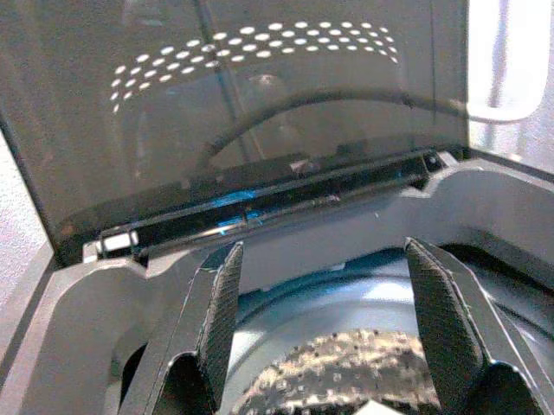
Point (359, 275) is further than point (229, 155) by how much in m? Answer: 0.099 meters.
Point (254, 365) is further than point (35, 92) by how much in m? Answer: 0.166 meters.
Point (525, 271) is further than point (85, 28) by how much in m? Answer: 0.062 meters.
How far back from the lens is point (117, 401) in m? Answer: 0.266 meters.
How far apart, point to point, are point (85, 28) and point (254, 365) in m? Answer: 0.389 meters.
